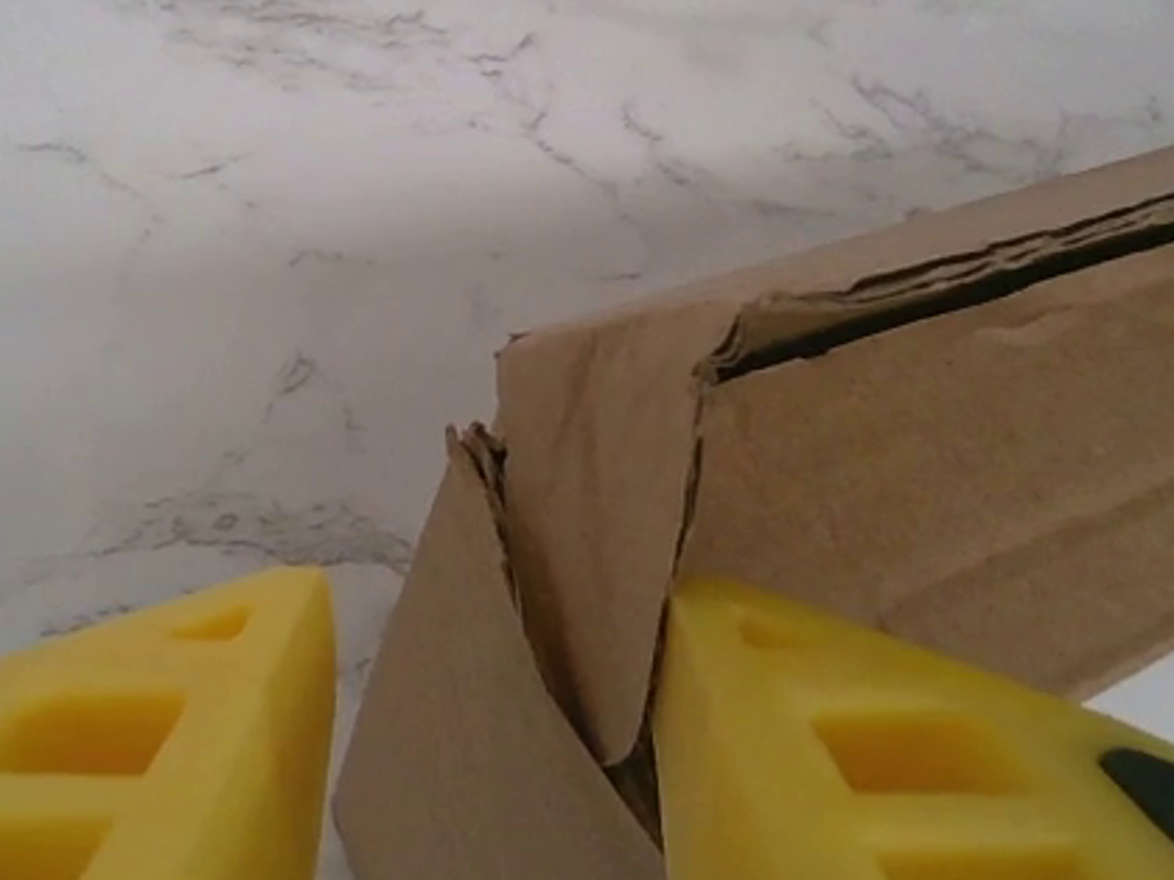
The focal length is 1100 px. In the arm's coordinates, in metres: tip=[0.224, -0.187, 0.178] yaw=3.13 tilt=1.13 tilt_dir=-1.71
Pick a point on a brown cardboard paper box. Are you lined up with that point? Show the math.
Brown cardboard paper box: pixel (1035, 430)
Where the gripper would land if lowered vertically: (292, 862)
Offset right in the image ≈ 0.076 m
Offset up in the image ≈ 0.036 m
Image right, in the arm's axes = (cos(yaw), sin(yaw)) = (cos(3.13), sin(3.13)) = (-1.000, 0.012)
Image up, in the arm's axes = (-sin(yaw), cos(yaw)) = (-0.012, -1.000)
Move = offset right × image right + offset up × image up = 0.076 × (-1.000, 0.012) + 0.036 × (-0.012, -1.000) = (-0.076, -0.035) m
New position = tip + move = (0.224, -0.187) + (-0.076, -0.035) = (0.148, -0.222) m
Length of the move = √((-0.076)² + (-0.035)²) = 0.084 m
Lined up (within 0.02 m)? 0.084 ≥ 0.02, so no
